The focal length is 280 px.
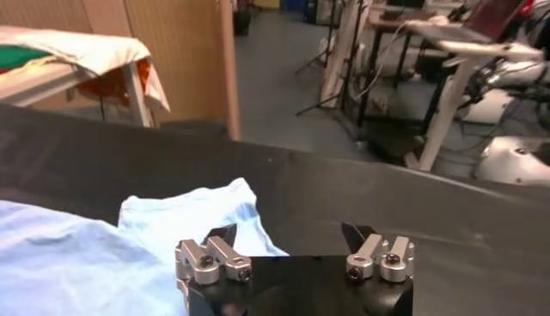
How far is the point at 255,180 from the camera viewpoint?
0.400 metres

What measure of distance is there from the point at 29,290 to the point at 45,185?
17.4cm

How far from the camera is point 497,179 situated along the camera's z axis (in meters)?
1.560

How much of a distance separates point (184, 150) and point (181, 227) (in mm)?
171

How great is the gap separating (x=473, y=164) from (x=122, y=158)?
2125mm

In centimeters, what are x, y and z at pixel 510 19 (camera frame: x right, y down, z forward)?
(96.8, -59.5, 116.4)

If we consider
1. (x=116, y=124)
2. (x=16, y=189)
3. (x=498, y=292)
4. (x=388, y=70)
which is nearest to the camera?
(x=498, y=292)

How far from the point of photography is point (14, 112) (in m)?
0.545

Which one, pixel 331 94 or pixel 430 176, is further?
pixel 331 94

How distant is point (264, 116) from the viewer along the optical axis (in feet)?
7.815

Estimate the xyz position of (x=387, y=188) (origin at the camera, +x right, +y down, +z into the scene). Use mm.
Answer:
(153, 35, 394)

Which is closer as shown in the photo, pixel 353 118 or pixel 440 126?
pixel 440 126

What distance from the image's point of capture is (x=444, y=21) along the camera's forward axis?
63.64 inches

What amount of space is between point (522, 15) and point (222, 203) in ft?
4.920

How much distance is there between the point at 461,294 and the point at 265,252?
0.195 m

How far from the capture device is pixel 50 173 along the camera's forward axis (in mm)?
396

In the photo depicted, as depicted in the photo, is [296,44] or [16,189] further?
[296,44]

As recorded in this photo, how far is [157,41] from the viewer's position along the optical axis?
5.442ft

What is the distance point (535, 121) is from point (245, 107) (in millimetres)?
2461

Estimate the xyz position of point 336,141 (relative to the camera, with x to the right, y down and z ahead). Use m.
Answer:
(0.435, -0.159, 2.079)

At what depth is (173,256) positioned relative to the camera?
287 mm

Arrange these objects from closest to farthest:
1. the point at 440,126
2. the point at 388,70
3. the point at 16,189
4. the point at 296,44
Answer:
1. the point at 16,189
2. the point at 440,126
3. the point at 388,70
4. the point at 296,44

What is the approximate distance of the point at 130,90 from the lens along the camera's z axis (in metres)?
1.090
